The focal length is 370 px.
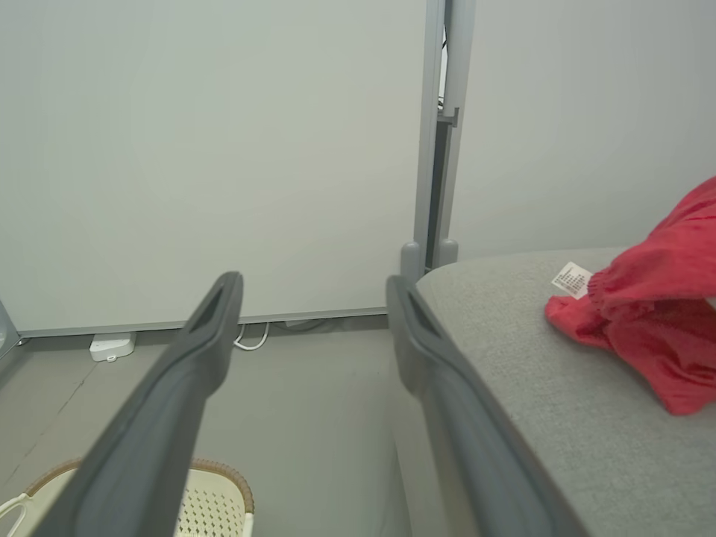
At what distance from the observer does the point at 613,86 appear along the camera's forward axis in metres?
0.677

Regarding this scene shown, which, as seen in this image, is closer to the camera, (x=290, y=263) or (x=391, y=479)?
(x=391, y=479)

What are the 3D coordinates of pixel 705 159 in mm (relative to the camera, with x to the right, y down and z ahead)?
(697, -219, 768)

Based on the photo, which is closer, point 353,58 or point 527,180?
point 353,58

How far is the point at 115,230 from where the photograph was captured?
0.688 meters

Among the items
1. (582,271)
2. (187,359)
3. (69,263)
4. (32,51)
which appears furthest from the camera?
(69,263)

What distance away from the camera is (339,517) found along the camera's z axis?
1.745ft

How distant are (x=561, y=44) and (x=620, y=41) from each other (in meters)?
0.107

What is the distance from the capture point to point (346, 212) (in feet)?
2.410

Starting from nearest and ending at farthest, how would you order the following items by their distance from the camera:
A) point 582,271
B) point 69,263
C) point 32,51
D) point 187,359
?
point 187,359 < point 582,271 < point 32,51 < point 69,263

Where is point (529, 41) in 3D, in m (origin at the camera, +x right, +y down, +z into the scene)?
(0.287, -0.380, 0.625)

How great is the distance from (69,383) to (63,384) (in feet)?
0.056

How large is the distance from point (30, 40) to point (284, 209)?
507mm

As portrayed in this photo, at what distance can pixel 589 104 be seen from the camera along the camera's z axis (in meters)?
0.689

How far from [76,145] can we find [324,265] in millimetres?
524

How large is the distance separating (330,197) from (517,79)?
0.386 meters

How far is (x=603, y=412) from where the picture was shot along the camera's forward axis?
0.263m

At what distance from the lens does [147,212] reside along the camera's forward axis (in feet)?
2.234

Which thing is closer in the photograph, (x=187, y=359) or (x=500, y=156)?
(x=187, y=359)

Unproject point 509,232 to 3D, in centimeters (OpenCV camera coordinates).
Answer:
(31.7, -7.7, 80.1)

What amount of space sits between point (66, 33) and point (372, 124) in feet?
1.745

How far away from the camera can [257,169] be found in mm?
671

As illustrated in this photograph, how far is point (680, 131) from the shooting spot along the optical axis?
0.734m
